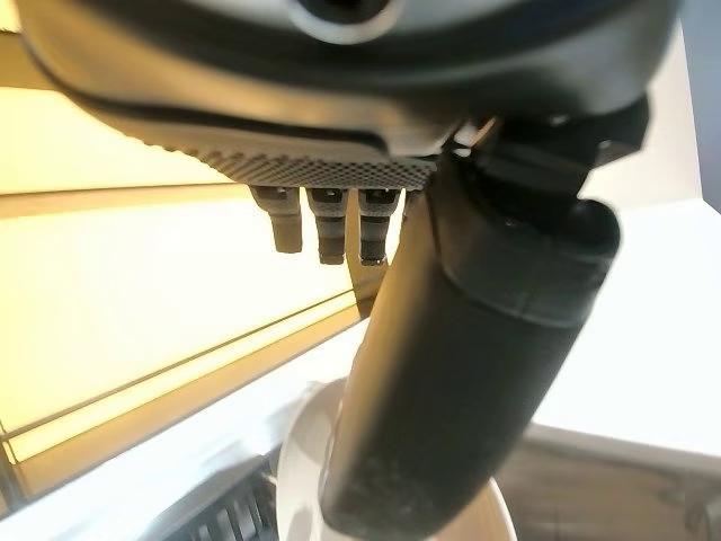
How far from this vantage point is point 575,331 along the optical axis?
0.189 ft

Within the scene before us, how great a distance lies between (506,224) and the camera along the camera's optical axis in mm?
52

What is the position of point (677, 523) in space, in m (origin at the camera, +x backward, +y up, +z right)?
(-0.209, -0.146, 0.185)

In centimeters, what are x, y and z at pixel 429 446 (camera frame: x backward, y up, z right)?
(-7.2, -3.4, 1.1)

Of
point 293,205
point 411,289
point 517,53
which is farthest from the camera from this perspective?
point 293,205

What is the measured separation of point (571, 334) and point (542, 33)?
4.3cm

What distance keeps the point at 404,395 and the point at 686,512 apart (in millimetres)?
258

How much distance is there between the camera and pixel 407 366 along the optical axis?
6.7 centimetres

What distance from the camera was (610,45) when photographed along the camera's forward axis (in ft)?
0.132

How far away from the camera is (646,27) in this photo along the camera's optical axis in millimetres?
39

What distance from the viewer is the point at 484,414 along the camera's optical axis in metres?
0.065

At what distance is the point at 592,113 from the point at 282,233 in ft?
0.387

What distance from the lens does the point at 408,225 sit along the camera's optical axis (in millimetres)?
67

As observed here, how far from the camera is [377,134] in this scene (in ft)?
0.182

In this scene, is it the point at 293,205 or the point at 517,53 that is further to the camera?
the point at 293,205

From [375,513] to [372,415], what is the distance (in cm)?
3.3

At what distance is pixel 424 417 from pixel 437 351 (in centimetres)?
1.6

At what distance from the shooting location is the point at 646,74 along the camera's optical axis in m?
0.045

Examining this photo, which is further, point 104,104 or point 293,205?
point 293,205

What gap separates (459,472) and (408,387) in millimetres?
24

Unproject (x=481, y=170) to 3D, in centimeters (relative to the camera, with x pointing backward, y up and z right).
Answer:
(-5.7, 1.8, 1.7)

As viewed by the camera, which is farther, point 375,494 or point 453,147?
point 375,494

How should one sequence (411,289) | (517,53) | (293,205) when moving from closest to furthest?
1. (517,53)
2. (411,289)
3. (293,205)
